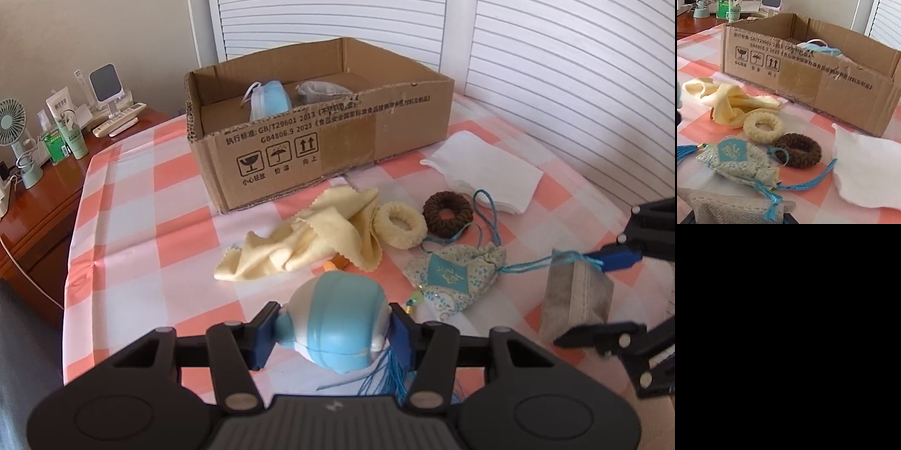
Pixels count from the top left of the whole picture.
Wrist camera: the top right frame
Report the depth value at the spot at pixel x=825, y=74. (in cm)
30.8 cm
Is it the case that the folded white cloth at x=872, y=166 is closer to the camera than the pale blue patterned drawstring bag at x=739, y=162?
nope
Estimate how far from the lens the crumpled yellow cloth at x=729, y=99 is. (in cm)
27.4 cm
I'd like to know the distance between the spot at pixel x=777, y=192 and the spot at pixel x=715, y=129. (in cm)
10.3 cm
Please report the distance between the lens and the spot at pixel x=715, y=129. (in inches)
10.5 in
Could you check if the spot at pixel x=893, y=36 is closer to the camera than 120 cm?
yep
